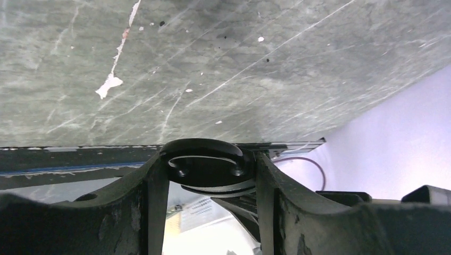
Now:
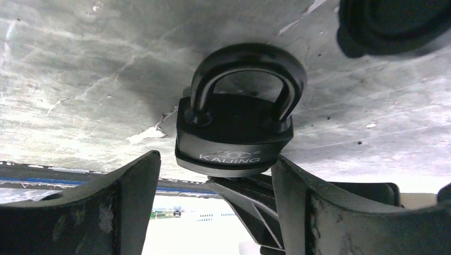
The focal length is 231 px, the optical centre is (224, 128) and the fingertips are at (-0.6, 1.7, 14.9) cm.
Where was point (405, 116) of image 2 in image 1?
[276, 24]
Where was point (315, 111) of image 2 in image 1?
[211, 33]
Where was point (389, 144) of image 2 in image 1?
[291, 57]
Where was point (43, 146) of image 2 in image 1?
[36, 117]
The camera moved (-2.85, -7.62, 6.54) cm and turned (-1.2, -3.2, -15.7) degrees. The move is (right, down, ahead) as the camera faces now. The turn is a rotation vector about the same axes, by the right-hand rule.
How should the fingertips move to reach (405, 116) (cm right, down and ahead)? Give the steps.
Same point in image 1: (276, 24)
Lens distortion: small
With the camera's turn undone = (276, 24) rotated by (1.2, 3.2, 15.7) degrees = (318, 37)
Disparity in x = 318 - 405 = -87 px
Pixels from centre = 318 - 224 = 94 px
Depth = (focal length × move right - pixels from centre × move ahead) / disparity = (231 × (-2.85) - 94 × 6.54) / (-87) = (-658.35 - 614.76) / (-87) = -1273.11 / (-87) = 14.6 cm
Right of the camera ≈ 11.6 cm
Down from the camera ≈ -0.8 cm
From the fingertips = (right, down, depth) - fingertips = (11.6, -0.8, 14.6) - (-0.6, 1.7, 14.9) = (12.2, -2.5, -0.3) cm
Between the fingers? no
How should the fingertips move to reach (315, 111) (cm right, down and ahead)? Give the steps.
Same point in image 1: (211, 33)
Lens distortion: small
With the camera's turn undone = (211, 33) rotated by (1.2, 3.2, 15.7) degrees = (251, 29)
Disparity in y = 29 - 111 = -82 px
Pixels from centre = 29 - 128 = -99 px
Depth = (focal length × move down - pixels from centre × move ahead) / disparity = (231 × (-7.62) - (-99) × 6.54) / (-82) = (-1760.22 - (-647.46)) / (-82) = -1112.76 / (-82) = 13.6 cm
Right of the camera = (x - centre x) × depth / focal length = (315 - 224) × 13.6 / 231 = 5.4 cm
Down from the camera = (y - centre y) × depth / focal length = (111 - 128) × 13.6 / 231 = -1.0 cm
From the fingertips = (right, down, depth) - fingertips = (5.4, -1.0, 13.6) - (-0.6, 1.7, 14.9) = (6.0, -2.7, -1.3) cm
Between the fingers? no
